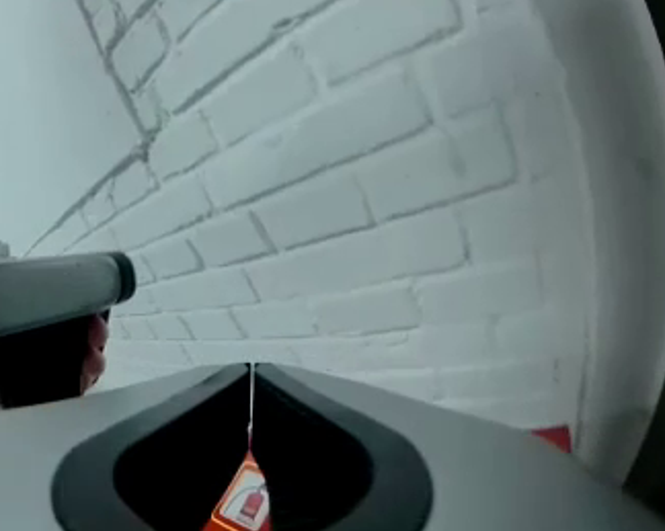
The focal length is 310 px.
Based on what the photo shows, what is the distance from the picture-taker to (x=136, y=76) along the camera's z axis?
0.23 meters

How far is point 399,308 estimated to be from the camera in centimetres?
29.9

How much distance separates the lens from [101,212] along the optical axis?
355 mm

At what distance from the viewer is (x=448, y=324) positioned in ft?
0.96

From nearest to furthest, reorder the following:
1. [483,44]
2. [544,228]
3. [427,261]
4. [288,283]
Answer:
[483,44], [544,228], [427,261], [288,283]

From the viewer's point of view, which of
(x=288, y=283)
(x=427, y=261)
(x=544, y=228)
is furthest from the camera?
(x=288, y=283)

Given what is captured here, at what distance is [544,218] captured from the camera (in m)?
0.22

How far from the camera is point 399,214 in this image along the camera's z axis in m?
0.25

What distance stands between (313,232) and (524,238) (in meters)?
0.17

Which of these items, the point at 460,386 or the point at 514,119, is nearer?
the point at 514,119

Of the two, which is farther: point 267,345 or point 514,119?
point 267,345

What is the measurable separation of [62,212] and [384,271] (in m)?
0.51

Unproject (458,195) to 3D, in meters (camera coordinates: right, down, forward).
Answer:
(0.097, -0.050, 0.231)

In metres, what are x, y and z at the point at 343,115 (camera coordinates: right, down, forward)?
(0.012, -0.113, 0.220)

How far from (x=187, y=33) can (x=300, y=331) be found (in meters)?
0.32

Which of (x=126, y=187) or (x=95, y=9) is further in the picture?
(x=126, y=187)

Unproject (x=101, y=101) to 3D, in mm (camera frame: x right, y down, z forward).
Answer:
(-258, -184, 256)

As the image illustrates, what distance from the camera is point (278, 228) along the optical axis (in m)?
0.29

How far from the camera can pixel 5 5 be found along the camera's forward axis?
0.666ft

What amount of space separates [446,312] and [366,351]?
0.10 metres

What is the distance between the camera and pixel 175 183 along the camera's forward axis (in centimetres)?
29.2

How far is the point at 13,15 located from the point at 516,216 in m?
0.69

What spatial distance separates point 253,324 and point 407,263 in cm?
19.8
